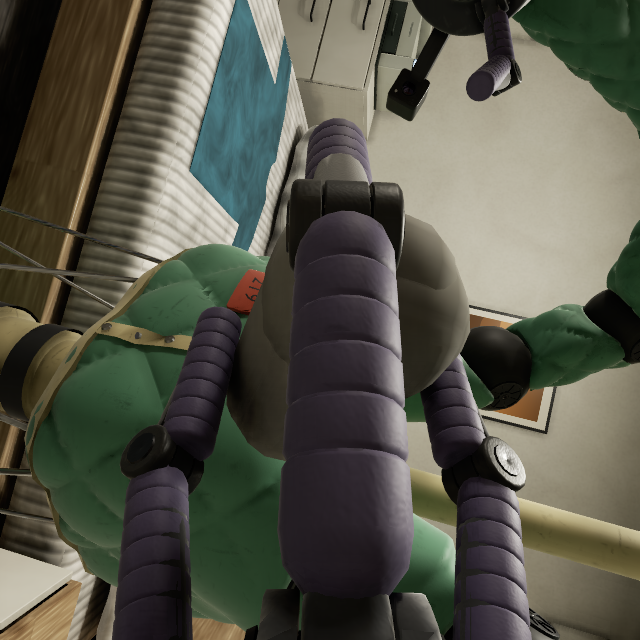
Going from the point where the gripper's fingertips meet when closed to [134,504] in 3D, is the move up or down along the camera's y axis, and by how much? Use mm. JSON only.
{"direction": "down", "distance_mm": 46}

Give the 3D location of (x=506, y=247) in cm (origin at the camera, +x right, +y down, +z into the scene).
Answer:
(93.9, -36.5, 234.6)

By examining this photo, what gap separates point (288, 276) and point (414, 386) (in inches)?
1.57

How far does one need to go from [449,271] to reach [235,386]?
0.221 ft

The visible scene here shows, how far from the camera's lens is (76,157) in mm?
1049

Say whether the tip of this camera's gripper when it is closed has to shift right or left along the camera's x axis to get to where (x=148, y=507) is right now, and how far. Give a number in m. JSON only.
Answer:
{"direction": "left", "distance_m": 0.039}

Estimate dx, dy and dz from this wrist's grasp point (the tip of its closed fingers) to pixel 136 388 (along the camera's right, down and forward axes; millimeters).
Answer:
(-154, 63, 253)

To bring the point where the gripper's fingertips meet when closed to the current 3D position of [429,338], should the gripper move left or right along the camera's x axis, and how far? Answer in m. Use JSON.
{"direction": "right", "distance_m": 0.022}

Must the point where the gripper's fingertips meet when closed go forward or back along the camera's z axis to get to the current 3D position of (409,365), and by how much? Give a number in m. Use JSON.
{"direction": "back", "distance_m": 0.025}

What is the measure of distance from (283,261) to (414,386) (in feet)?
0.141

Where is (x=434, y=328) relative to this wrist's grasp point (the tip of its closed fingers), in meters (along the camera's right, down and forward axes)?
(0.023, 0.008, -0.027)

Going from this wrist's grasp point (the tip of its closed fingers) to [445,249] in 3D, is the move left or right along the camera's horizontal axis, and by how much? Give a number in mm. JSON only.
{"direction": "right", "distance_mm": 28}

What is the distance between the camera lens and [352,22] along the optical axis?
204.2 centimetres

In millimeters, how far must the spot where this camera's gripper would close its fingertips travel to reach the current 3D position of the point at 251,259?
433

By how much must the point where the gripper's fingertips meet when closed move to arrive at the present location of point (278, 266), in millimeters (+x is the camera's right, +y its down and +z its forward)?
(-12, -6, -22)

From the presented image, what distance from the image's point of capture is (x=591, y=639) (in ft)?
6.844

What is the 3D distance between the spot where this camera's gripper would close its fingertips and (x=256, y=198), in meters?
1.606

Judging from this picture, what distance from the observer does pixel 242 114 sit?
1356 millimetres

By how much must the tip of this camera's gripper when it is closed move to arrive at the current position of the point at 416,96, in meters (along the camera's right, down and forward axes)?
(0.068, -0.156, 0.207)

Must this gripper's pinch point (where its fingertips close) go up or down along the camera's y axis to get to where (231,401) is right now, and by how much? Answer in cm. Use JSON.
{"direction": "down", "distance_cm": 3.1}
